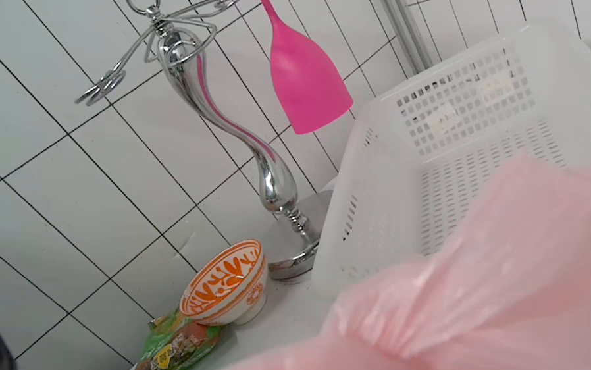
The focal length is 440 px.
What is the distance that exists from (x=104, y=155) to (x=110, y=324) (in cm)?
20.9

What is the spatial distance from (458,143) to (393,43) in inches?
13.37

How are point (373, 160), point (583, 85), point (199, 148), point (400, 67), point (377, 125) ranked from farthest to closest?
point (400, 67) → point (199, 148) → point (377, 125) → point (373, 160) → point (583, 85)

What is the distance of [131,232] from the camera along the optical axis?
0.666 m

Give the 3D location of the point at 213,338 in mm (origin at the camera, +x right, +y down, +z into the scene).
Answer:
(-89, 169, 555)

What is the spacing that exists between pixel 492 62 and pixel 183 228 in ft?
1.584

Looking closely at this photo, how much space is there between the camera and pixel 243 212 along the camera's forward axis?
730mm

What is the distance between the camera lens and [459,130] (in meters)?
0.570

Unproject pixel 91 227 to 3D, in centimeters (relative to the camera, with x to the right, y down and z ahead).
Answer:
(-24.9, 5.2, 64.7)

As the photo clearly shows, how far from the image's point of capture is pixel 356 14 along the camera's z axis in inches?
31.69

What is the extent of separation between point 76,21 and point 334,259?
1.525 ft

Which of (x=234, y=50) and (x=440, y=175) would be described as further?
(x=234, y=50)

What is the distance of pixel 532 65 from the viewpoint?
0.503 metres

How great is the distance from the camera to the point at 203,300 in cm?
57.3

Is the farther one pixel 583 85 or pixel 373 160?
pixel 373 160

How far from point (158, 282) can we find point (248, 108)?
0.879ft

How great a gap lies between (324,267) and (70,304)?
0.421 m

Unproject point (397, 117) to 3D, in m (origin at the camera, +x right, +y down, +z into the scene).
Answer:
(0.140, -0.086, 0.590)

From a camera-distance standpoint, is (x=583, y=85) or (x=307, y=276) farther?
(x=307, y=276)

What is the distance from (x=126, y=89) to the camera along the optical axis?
2.132 ft

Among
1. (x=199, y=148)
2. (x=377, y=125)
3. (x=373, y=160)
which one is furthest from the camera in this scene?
(x=199, y=148)

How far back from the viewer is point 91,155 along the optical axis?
0.642 m

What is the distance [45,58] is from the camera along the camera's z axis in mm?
620
